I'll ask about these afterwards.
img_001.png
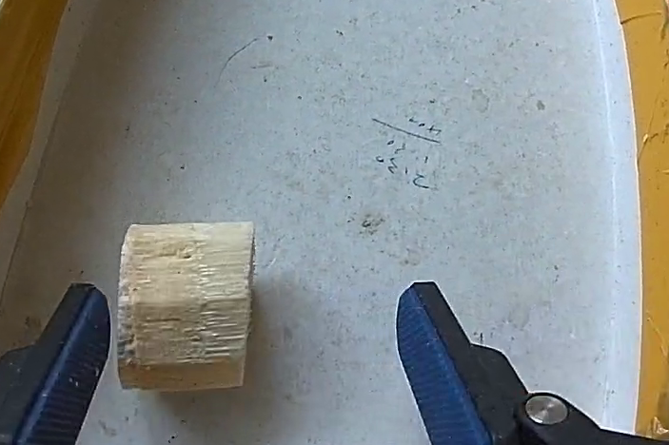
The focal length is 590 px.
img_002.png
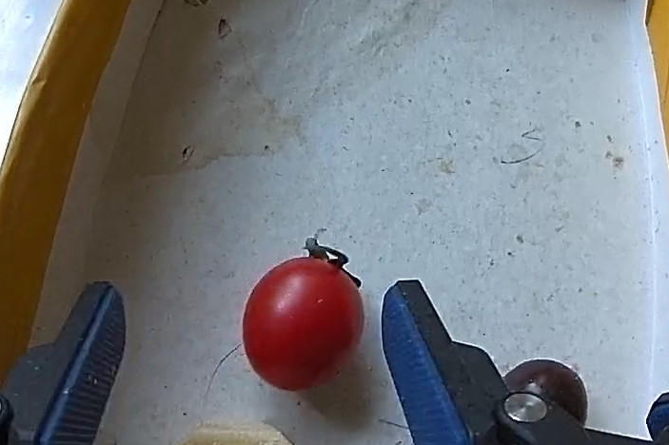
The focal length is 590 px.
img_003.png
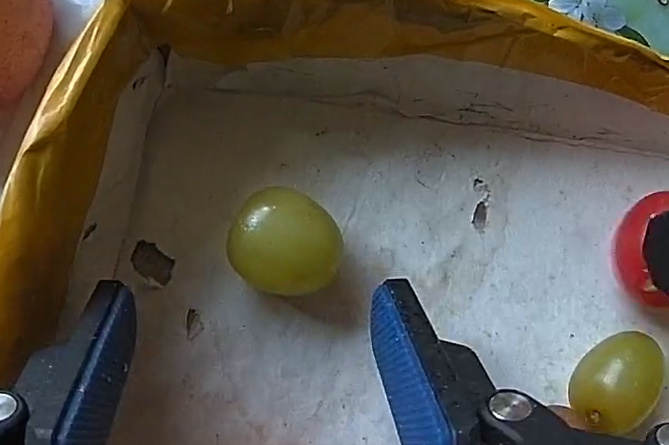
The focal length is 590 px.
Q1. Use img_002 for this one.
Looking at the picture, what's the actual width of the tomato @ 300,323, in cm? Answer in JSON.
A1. {"value_cm": 3.4}

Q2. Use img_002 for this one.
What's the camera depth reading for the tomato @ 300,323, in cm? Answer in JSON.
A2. {"value_cm": 13.3}

